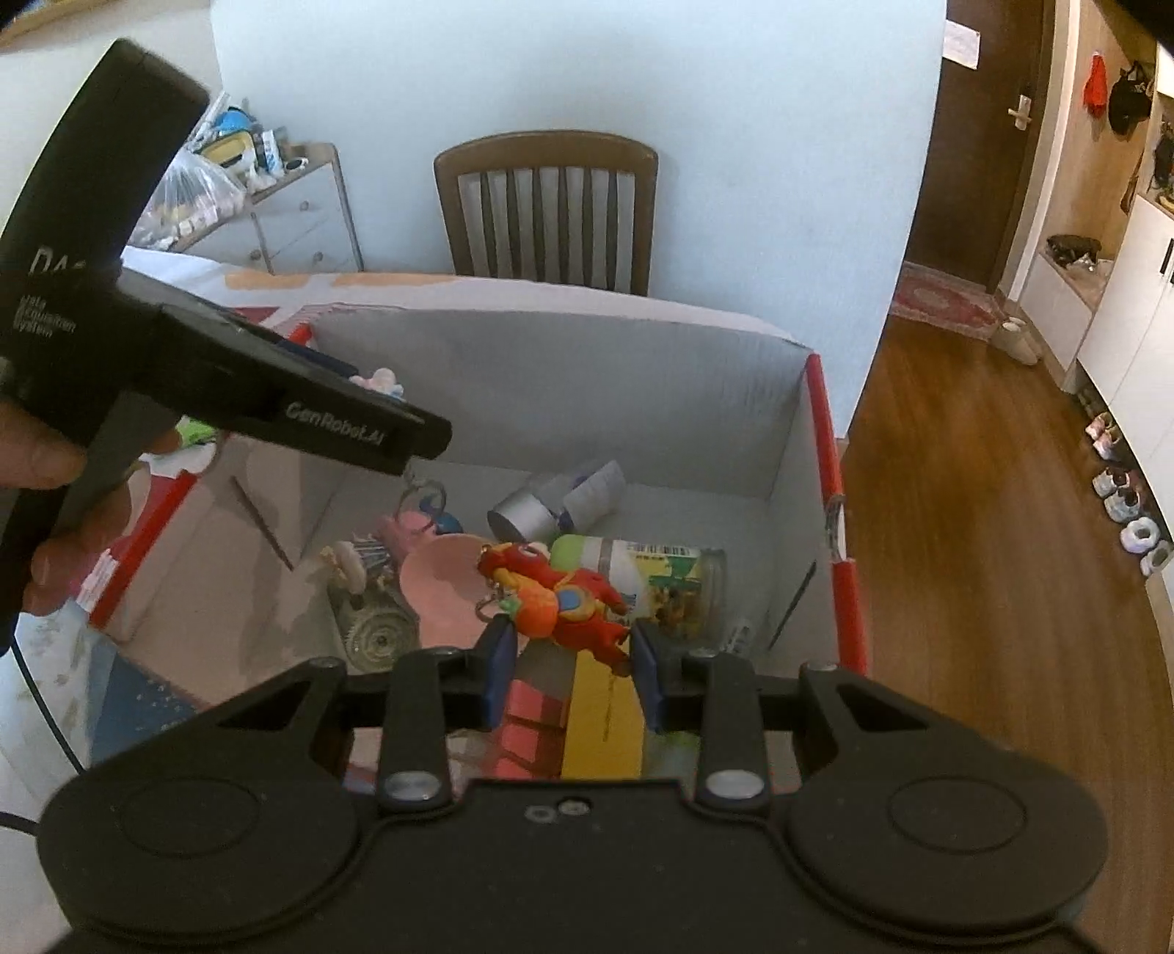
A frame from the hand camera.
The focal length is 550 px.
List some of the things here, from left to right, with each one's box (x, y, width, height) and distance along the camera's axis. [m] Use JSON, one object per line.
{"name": "cardboard box", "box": [96, 269, 771, 435], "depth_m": 0.286}
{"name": "clear plastic bag", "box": [131, 148, 114, 102], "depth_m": 0.730}
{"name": "white drawer cabinet", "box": [174, 144, 188, 130], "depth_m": 1.022}
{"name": "pink plastic toy", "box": [399, 534, 90, 115], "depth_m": 0.261}
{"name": "wooden chair", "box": [434, 131, 224, 165], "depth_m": 0.940}
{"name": "yellow box", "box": [562, 651, 83, 129], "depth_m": 0.203}
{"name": "red rug", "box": [889, 263, 113, 78], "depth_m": 1.989}
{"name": "shoe", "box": [989, 320, 50, 46], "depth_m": 1.732}

